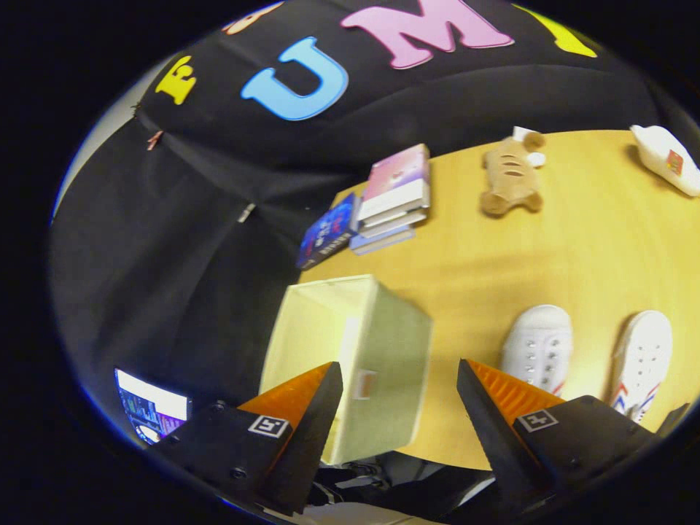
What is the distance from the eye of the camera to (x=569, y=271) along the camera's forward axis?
0.23 meters

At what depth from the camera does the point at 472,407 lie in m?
0.09

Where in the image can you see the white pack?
(669,160)

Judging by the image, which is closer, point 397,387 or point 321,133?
point 397,387

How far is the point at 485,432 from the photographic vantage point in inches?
2.56

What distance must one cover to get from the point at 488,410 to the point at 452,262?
35.6 centimetres

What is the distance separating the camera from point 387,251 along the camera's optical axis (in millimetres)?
536

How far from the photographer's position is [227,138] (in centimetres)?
83.7

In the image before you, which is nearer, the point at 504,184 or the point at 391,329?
the point at 391,329

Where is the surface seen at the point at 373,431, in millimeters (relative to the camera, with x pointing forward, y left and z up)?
(213, -14, -226)

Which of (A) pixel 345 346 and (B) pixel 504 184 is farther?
(A) pixel 345 346

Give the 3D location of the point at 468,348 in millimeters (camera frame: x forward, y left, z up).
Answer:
(291, -165, -142)

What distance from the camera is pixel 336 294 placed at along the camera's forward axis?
14.69 inches

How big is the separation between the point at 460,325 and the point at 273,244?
1.07 metres

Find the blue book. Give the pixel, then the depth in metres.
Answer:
[327,231], 0.711 metres

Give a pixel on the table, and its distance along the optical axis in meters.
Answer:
[582, 248], 0.228 meters

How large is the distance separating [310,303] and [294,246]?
896 millimetres

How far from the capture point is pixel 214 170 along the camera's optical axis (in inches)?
39.50

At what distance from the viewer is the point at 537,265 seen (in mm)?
276

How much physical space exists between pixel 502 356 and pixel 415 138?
0.74 m
